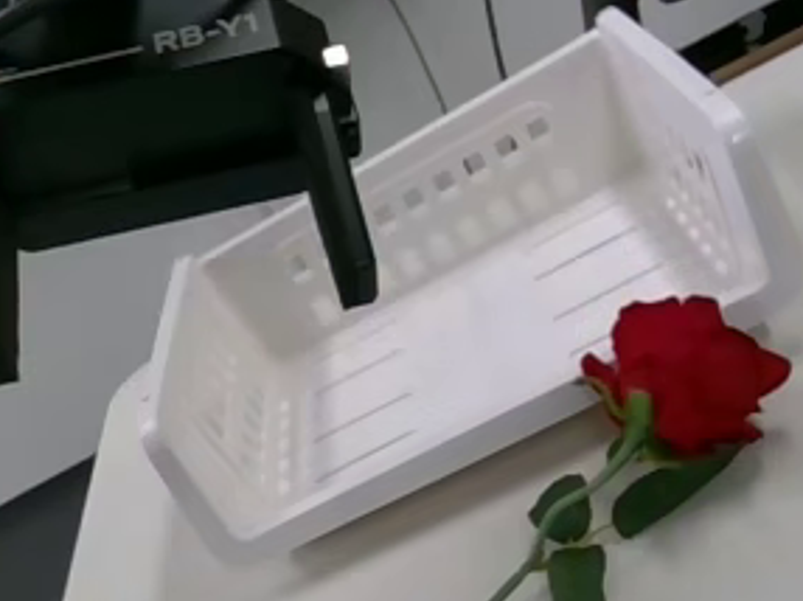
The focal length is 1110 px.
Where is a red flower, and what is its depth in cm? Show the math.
Location: (700, 383)
Opposite edges: (618, 321), (760, 436)
Span in the image = √((760 - 618)² + (436 - 321)²) = 183 px
Real span ≈ 8.7 cm
Distance from the camera = focal length × real span / span in the image = 1110 × 8.7 / 183 = 52.8 cm
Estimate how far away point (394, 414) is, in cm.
71.9
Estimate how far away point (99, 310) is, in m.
2.70
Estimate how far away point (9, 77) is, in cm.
29.1
